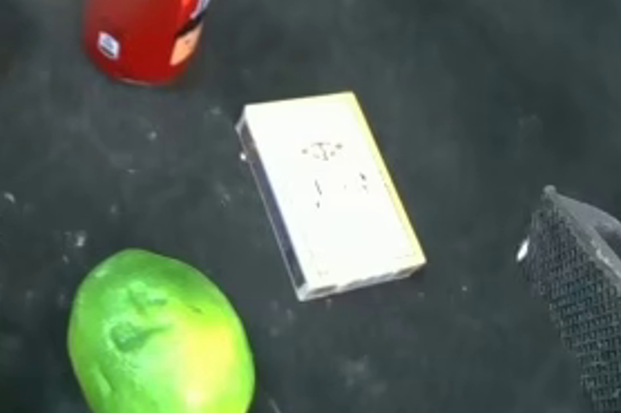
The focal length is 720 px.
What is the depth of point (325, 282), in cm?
32.5
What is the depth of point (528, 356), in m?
0.353
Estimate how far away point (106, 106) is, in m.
0.352
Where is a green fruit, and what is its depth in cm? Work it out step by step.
Location: (161, 358)
Edge pixels: (70, 353), (249, 353)
Size in the image = 249 − 70 = 179 px
True size ≈ 6.5 cm
Distance from the camera = focal length × true size ÷ size in the image = 720 × 6.5 ÷ 179 = 26.1 cm
